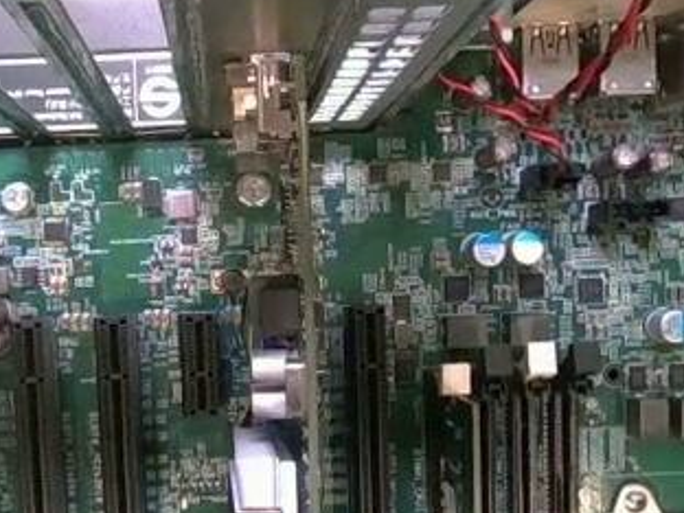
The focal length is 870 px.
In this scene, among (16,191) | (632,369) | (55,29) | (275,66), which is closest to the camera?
(55,29)

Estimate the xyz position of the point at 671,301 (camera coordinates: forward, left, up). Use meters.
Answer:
(0.228, -0.081, -0.012)

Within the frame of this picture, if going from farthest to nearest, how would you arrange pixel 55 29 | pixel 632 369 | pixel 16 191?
pixel 632 369
pixel 16 191
pixel 55 29

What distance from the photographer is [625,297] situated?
8.90 inches

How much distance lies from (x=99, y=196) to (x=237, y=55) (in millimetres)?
75

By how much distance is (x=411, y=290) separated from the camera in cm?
21.8

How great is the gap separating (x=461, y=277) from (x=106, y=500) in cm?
10.3

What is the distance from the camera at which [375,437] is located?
21.3 centimetres

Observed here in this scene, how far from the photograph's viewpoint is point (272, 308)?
162 mm

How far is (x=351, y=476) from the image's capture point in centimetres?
21.3

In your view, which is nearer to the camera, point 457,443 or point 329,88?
point 329,88

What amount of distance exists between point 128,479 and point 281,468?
7.2 cm

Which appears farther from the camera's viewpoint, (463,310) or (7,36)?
(463,310)

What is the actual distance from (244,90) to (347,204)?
0.061m

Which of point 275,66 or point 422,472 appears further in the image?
point 422,472

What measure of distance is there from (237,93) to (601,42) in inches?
3.60

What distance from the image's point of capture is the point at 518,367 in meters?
0.213

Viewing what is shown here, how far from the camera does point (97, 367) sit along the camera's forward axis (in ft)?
0.674

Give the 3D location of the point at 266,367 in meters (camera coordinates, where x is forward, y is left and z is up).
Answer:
(0.157, 0.014, -0.020)

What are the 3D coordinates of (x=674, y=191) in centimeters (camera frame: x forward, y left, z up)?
(22.8, -8.0, 1.5)

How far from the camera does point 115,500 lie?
205mm

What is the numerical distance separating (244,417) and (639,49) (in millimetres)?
124

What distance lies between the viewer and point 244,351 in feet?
0.688
